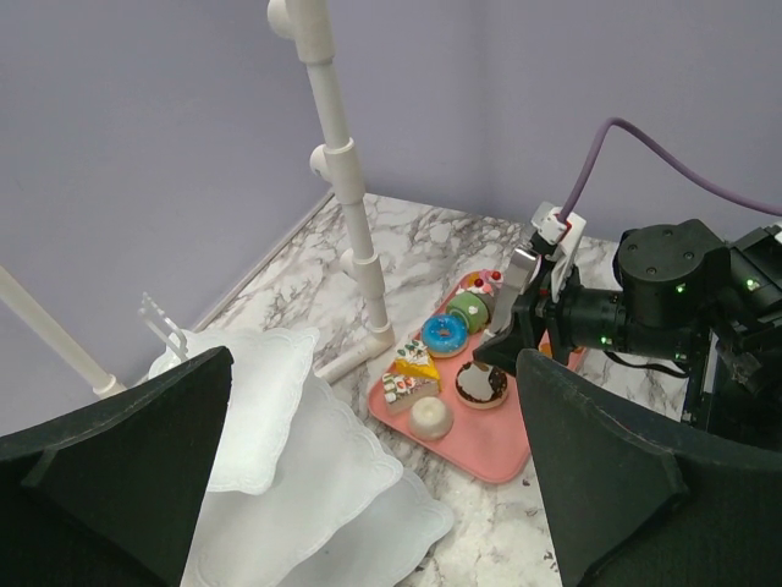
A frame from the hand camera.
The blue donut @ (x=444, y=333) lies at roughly 27 in from the camera.
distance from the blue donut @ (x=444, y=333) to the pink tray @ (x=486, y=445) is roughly 7 in
